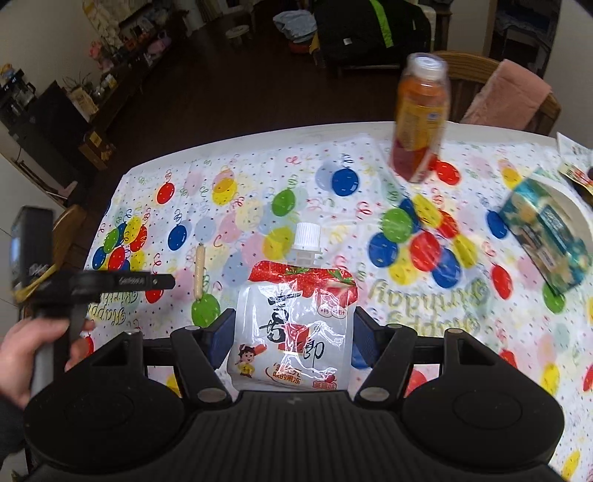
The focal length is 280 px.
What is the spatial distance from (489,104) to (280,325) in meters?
0.811

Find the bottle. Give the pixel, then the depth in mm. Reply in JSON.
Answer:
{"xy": [421, 119], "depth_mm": 276}

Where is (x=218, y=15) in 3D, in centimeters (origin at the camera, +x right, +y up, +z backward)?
(-121.1, 375.7, -319.5)

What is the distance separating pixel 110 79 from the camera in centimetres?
196.1

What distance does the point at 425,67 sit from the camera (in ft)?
0.753

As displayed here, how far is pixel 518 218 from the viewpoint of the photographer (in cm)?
28.1

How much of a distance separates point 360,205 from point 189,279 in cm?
26.5

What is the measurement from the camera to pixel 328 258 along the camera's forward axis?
1.160 feet

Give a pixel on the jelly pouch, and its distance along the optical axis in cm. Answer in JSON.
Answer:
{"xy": [297, 323], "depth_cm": 12.8}

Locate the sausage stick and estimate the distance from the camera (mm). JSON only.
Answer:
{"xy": [199, 273], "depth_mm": 384}

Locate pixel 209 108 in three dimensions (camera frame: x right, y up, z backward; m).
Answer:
(-0.627, 1.040, -1.821)

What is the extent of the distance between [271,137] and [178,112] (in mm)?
1905

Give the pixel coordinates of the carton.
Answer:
(549, 237)

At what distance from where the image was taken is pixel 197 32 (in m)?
3.043

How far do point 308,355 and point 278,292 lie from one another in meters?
0.035

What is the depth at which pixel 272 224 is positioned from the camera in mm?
393

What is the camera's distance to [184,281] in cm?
38.3

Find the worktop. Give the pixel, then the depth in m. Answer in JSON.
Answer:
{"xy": [259, 148], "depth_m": 0.468}

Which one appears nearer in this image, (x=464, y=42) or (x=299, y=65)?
(x=464, y=42)

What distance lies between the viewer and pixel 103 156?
181.2 centimetres

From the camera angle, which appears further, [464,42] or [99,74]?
[99,74]

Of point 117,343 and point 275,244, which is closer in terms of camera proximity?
point 117,343
